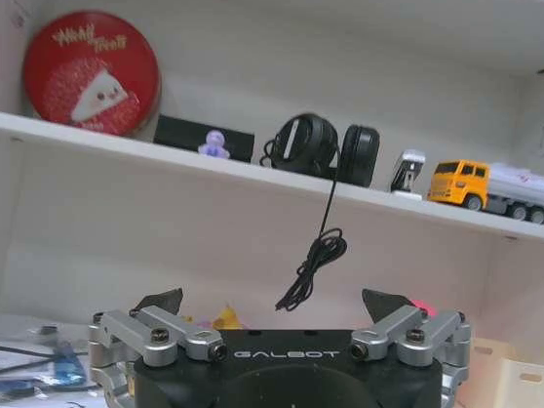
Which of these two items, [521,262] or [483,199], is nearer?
[483,199]

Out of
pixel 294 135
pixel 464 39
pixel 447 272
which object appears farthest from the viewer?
pixel 447 272

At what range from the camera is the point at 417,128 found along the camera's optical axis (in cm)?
76.5

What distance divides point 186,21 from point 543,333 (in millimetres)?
827

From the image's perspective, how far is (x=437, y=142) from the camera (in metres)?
0.773

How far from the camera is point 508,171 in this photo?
635mm

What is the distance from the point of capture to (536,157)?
738 millimetres

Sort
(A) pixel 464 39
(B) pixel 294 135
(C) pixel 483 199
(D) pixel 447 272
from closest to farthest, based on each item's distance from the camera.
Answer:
(B) pixel 294 135, (C) pixel 483 199, (A) pixel 464 39, (D) pixel 447 272

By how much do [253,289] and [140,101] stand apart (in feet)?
1.271

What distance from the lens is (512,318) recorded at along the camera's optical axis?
2.399 ft

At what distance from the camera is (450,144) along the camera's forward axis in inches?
30.65

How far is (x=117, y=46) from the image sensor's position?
59.7cm

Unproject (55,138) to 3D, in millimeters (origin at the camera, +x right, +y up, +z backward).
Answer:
(-258, 78, -442)

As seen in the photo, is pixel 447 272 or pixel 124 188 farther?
pixel 447 272

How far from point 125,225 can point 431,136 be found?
61.2 cm

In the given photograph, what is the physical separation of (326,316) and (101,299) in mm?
420

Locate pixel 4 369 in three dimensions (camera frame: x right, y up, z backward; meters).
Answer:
(-0.313, -0.194, -0.428)

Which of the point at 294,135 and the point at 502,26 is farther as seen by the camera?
the point at 502,26

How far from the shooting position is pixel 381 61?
2.454 feet

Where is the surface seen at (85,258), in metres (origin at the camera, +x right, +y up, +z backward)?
(-0.331, -0.096, -0.661)

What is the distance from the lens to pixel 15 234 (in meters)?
0.640

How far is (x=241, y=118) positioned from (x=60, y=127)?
13.06 inches

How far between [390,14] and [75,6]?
0.541 m
